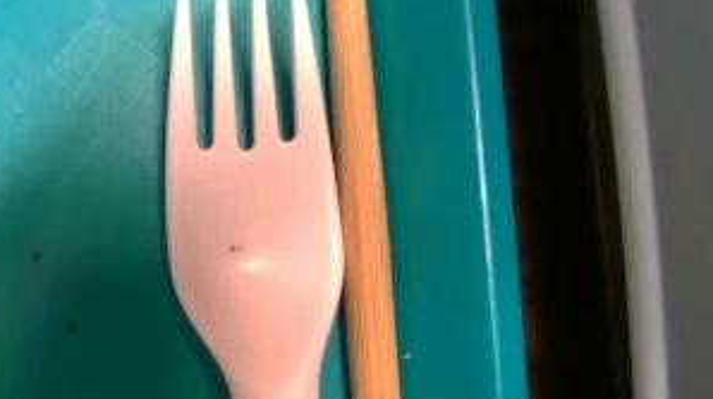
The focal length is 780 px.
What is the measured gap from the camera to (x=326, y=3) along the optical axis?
12.2 cm

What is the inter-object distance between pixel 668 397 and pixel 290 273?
0.163 ft

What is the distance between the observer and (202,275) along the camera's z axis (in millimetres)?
111

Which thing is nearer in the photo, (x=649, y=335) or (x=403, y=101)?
(x=649, y=335)

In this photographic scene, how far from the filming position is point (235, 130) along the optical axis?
4.54 inches

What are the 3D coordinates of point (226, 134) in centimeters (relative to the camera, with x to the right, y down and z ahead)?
(-1.9, -1.0, 11.5)

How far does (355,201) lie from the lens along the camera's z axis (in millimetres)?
119

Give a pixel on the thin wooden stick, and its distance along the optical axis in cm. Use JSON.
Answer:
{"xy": [362, 163], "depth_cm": 12.0}

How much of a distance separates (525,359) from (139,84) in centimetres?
7.3

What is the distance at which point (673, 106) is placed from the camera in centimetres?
9.5

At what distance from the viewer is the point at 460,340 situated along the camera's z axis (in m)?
0.117

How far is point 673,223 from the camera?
0.096 metres

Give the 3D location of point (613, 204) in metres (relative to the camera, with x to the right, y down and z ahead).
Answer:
(0.039, 0.001, 0.131)

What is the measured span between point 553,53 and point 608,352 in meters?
0.047

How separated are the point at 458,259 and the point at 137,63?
5.6 centimetres

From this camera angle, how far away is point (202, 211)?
0.369 ft

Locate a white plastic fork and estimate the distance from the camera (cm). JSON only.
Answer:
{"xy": [257, 259], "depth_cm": 11.3}

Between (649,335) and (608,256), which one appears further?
(608,256)
